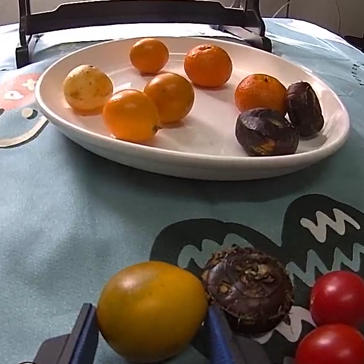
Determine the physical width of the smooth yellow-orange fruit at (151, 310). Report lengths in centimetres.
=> I'd say 3.7 cm.
